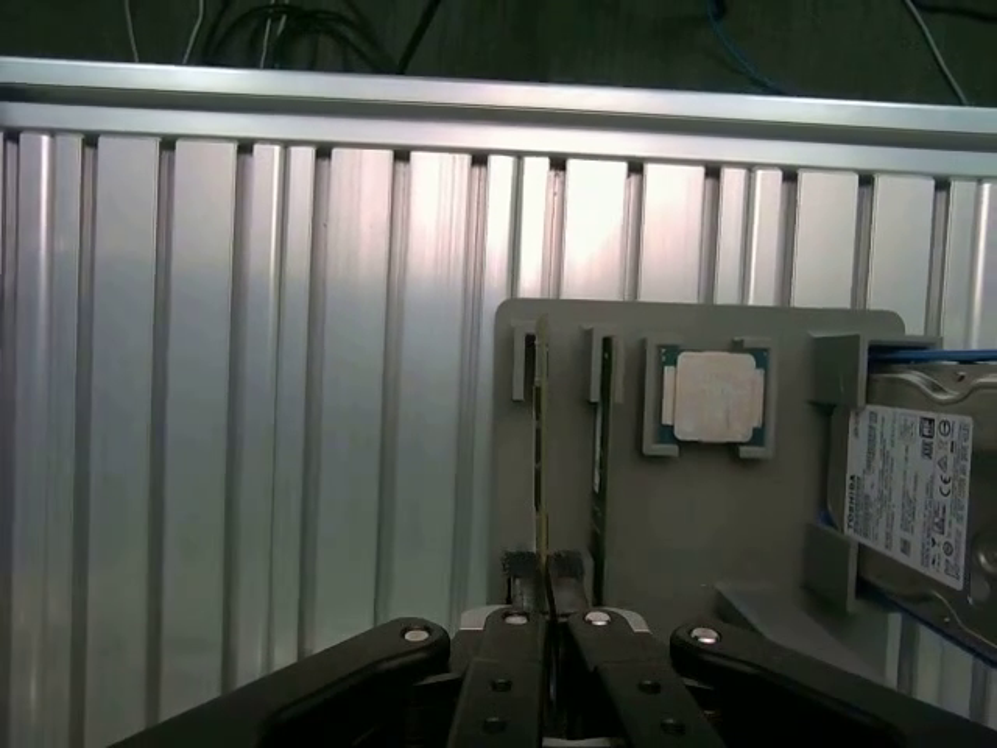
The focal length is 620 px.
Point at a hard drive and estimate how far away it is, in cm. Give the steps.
Position in the image: (912, 499)
Opposite edges: (912, 363), (912, 614)
Size in pixels = 614 - 363 = 251 px
Actual size ≈ 10.1 cm
Depth = focal length · actual size / size in pixels = 620 · 10.1 / 251 = 24.9 cm
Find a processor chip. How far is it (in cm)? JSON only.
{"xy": [715, 398], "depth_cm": 29.3}
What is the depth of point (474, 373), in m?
0.313
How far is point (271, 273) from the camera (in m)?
0.312
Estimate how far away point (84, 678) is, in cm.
31.8
